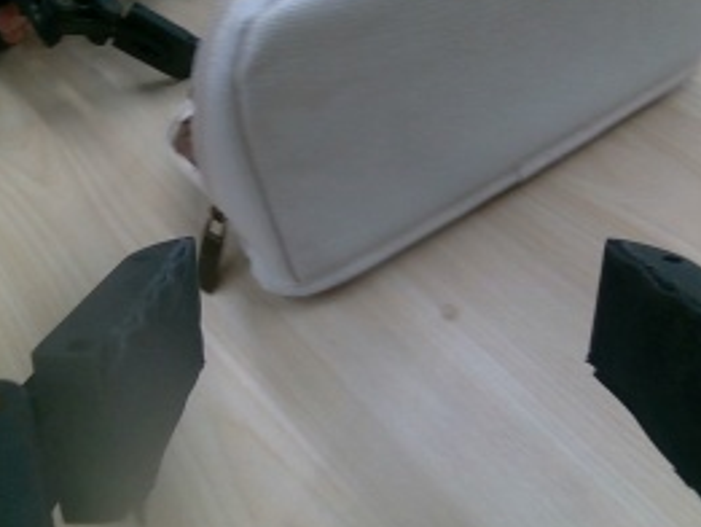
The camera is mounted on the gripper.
1. dist the surface at x=393, y=149 to the surface at x=404, y=399?
(1) 8 centimeters
(2) 16 centimeters
1
2. Estimate how far from the lens the surface at x=549, y=342 is.
(1) 29 centimeters
(2) 13 centimeters
(3) 19 centimeters
3
3. Say the depth of the surface at x=393, y=149.
(1) 26 centimeters
(2) 17 centimeters
2
4. Determine whether the surface at x=183, y=522 is positioned at a distance of less than 10 centimeters from the camera.
(1) No
(2) Yes
1
5. Determine whether the surface at x=404, y=399 is located at a distance greater than 10 centimeters from the camera.
(1) No
(2) Yes
2
6. Hey, which is nearer the camera, the surface at x=423, y=455 or the surface at x=312, y=100?
(1) the surface at x=312, y=100
(2) the surface at x=423, y=455
1
7. distance camera the surface at x=696, y=44
(1) 11 centimeters
(2) 5 centimeters
(3) 23 centimeters
(4) 51 centimeters
3
8. How far would I have to move to get from the surface at x=423, y=455 to the surface at x=549, y=342 in a straight line?
(1) 6 centimeters
(2) 9 centimeters
1
